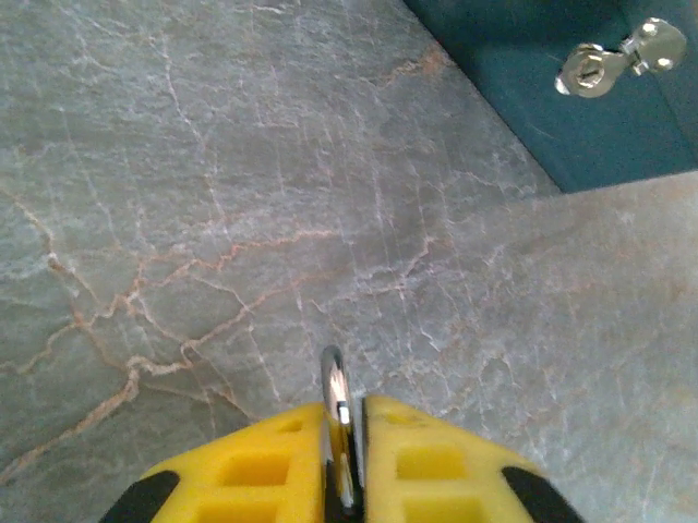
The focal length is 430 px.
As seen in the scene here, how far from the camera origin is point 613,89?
156mm

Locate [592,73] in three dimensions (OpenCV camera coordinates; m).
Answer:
(0.084, -0.064, 0.144)

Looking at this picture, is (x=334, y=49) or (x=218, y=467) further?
(x=334, y=49)

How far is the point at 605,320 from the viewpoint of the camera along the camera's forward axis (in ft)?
0.85

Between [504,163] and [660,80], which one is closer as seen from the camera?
[660,80]

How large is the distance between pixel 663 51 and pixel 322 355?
0.446 ft

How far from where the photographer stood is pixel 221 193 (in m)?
0.11

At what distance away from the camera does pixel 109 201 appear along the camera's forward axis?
0.10 meters

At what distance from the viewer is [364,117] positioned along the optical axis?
0.14m

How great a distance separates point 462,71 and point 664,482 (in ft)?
1.06

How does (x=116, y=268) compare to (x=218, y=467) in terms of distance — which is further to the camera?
(x=116, y=268)

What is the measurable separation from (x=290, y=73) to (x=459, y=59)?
84 millimetres

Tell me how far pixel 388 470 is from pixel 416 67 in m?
0.15

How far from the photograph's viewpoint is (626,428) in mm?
268

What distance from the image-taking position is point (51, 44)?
0.09 meters

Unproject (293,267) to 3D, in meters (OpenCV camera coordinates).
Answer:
(-0.014, 0.001, 0.124)

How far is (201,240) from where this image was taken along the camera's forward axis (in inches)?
4.25

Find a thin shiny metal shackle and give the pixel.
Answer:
(335, 376)
